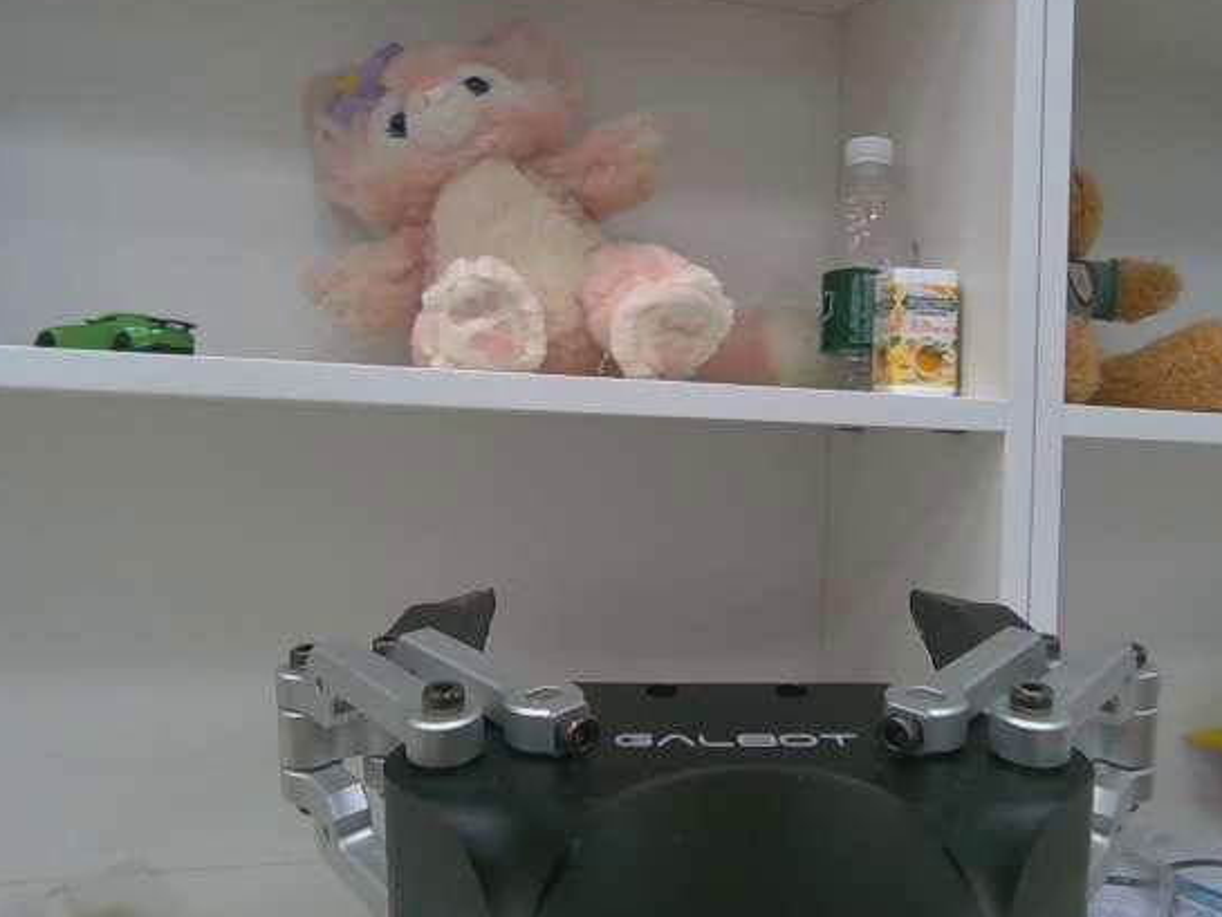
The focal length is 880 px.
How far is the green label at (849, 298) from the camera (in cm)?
57.3
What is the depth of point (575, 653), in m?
0.67
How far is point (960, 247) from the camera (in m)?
0.54
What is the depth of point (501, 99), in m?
0.57
